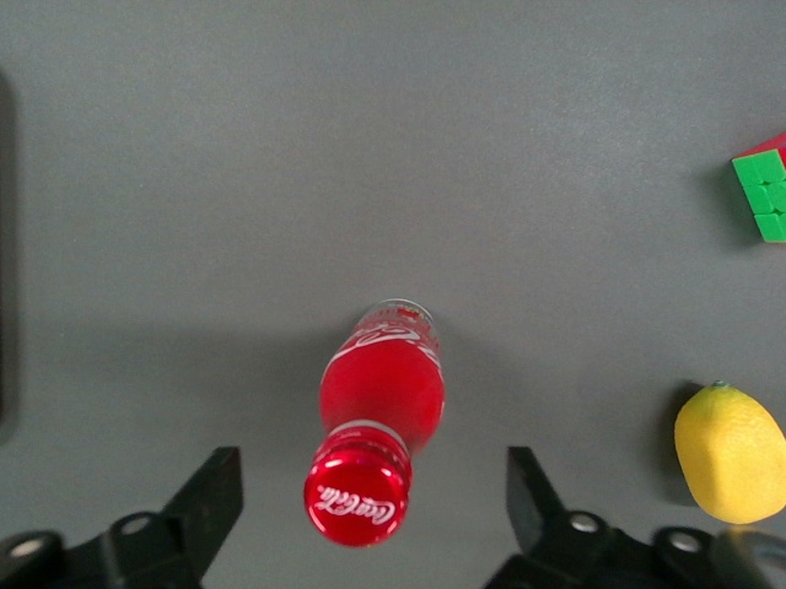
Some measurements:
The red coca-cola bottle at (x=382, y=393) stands 7.2 in high.
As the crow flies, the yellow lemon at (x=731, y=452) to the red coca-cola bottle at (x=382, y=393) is 8.7 in.
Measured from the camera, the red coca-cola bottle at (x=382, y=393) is 6.9 in away.
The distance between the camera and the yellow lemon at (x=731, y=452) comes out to 10.5 in.
